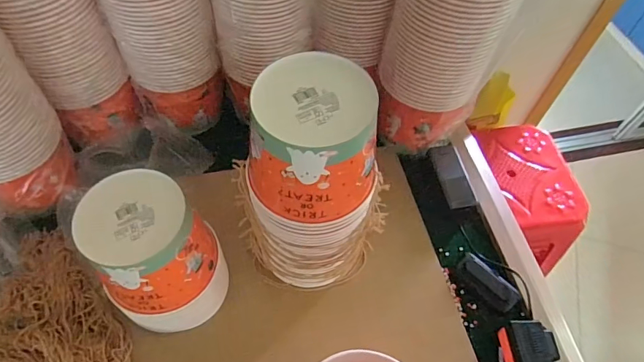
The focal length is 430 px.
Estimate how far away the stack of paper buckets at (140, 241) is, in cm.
57.3
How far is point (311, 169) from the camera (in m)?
0.490
